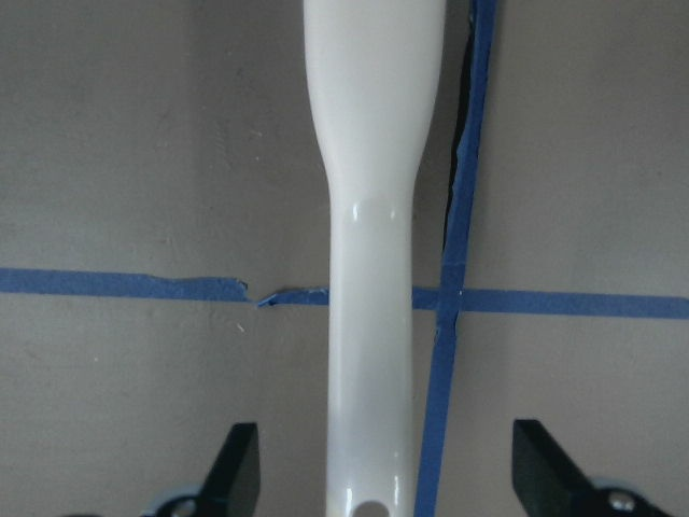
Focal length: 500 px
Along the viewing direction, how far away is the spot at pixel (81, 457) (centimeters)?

~21.6 cm

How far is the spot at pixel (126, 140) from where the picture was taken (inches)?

~7.3 in

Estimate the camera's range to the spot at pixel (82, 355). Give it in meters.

~0.205 m

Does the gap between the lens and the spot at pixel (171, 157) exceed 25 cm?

No

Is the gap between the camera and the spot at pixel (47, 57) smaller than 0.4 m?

Yes

